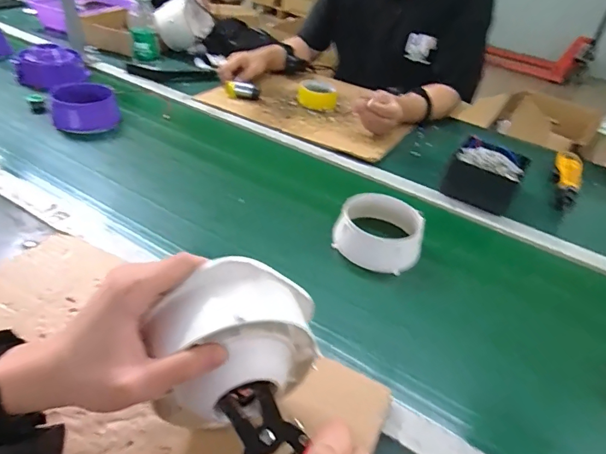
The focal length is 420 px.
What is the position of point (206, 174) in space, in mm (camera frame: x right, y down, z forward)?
(-171, -93, 751)

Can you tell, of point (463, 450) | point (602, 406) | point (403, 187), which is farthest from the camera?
point (403, 187)

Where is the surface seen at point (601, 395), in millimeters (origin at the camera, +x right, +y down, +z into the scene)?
(368, 208, 522)

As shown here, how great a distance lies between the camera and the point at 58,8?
4.008ft

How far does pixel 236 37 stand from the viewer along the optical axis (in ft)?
4.08

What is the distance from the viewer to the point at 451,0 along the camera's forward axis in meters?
1.07

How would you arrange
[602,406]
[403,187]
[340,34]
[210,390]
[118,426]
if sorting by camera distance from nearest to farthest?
[210,390]
[118,426]
[602,406]
[403,187]
[340,34]

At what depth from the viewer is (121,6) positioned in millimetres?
1278

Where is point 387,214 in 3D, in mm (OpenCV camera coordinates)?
(127, -19, 642)

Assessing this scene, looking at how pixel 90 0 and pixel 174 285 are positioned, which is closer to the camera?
pixel 174 285

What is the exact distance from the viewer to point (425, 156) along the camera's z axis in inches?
36.10

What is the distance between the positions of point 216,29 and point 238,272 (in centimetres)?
109.1

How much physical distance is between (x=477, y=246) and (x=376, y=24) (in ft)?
2.64

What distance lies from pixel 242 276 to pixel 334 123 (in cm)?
72.9

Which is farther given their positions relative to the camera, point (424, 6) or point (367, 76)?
point (367, 76)

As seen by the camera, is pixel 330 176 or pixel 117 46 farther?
pixel 117 46

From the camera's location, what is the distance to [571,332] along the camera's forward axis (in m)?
0.57

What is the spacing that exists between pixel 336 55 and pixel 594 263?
911 millimetres

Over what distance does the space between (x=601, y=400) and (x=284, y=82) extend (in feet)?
3.26

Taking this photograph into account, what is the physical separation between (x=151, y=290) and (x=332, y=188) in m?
0.51

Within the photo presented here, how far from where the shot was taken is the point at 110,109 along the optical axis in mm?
821

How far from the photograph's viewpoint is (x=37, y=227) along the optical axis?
572mm

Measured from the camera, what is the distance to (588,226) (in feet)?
2.58
